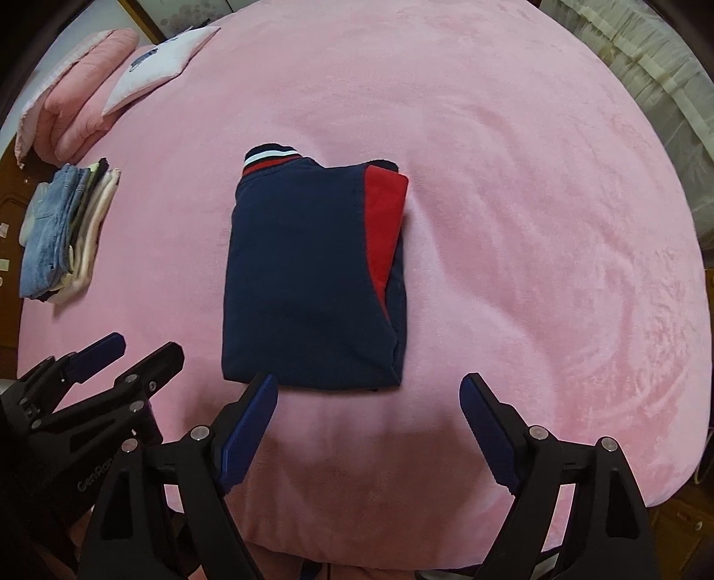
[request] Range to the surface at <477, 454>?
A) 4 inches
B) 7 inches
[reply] B)
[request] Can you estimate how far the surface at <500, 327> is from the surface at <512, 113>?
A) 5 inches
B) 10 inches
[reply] B)
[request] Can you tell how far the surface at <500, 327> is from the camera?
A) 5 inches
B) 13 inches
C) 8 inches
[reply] C)
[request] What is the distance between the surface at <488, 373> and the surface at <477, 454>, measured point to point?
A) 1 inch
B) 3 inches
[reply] B)
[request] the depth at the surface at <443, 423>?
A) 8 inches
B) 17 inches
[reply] A)
